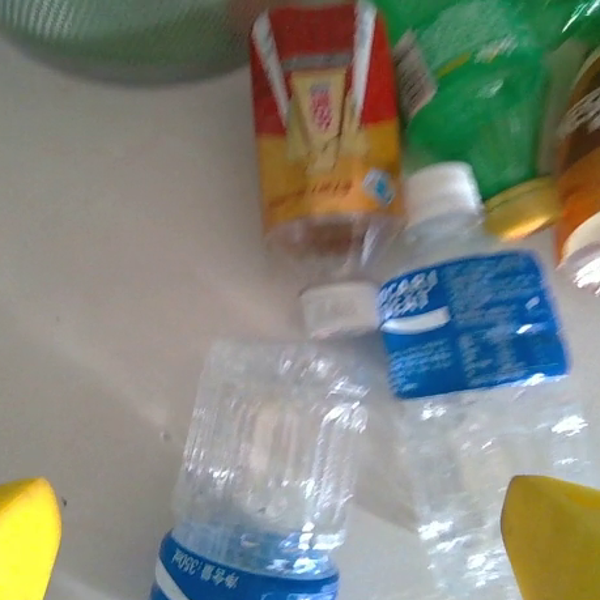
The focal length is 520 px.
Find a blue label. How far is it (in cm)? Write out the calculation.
Location: (469, 323)
Opposite edges: (384, 337), (552, 310)
Size in pixels = √((552 − 384)² + (337 − 310)²) = 170 px
Physical size ≈ 5.9 cm
Distance = focal length × physical size / size in pixels = 520 × 5.9 / 170 = 18.0 cm
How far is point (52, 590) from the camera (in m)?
0.21
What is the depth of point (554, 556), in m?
0.08
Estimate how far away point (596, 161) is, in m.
0.20
